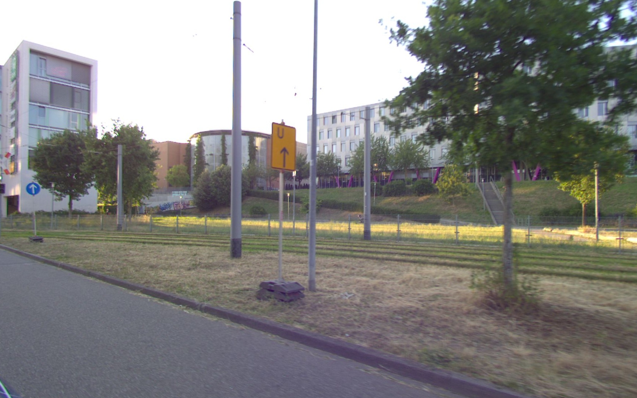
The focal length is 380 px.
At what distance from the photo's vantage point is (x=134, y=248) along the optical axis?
47.3 ft

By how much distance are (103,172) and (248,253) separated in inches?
1028

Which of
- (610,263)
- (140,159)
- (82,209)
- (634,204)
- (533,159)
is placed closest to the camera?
(533,159)

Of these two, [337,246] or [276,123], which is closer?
[276,123]

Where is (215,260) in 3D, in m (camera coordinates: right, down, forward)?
(-3.03, 1.75, 11.04)

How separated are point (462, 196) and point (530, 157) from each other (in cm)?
5577

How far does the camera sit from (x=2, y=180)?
5933 centimetres

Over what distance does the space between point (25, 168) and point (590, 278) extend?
63487 mm

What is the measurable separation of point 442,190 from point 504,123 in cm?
5095

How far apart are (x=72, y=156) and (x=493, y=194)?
55.7 m

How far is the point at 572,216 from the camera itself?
43080 millimetres

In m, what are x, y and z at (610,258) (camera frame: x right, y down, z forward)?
(8.08, 1.61, 10.72)

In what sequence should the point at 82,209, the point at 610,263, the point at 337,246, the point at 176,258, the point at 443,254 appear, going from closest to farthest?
the point at 610,263
the point at 176,258
the point at 443,254
the point at 337,246
the point at 82,209

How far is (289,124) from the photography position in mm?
6251

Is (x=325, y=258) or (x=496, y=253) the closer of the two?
(x=325, y=258)

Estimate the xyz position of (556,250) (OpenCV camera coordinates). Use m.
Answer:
(8.18, 1.72, 13.26)

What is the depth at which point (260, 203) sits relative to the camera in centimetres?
7907

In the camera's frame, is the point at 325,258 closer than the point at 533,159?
No

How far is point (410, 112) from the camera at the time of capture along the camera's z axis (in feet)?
17.6

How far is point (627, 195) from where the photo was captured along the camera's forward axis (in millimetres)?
46058

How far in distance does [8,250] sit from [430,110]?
1769 cm

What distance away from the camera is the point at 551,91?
4.11m

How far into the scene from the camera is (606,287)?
676 centimetres
